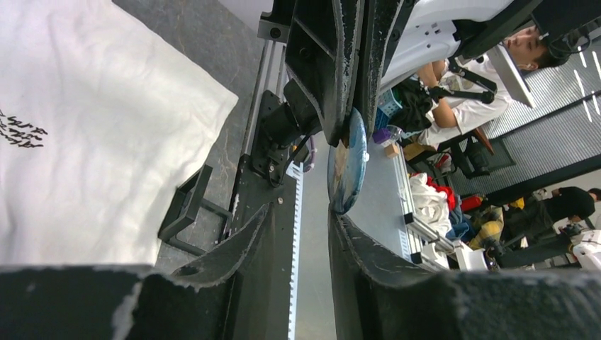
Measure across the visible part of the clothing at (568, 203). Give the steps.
Real size ≈ 37.4 cm
Opposite edges: (567, 187), (570, 217)
Size in the image = √((570 − 567)² + (217 − 187)²) = 30 px
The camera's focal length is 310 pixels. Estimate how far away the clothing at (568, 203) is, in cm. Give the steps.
Distance = focal length × real size / size in the image = 310 × 37.4 / 30 = 386.5 cm
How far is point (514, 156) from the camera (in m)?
3.868
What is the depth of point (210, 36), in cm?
55.8
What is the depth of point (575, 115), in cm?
365.8
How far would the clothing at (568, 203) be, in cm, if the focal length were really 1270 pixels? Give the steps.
Distance = focal length × real size / size in the image = 1270 × 37.4 / 30 = 1583.3 cm
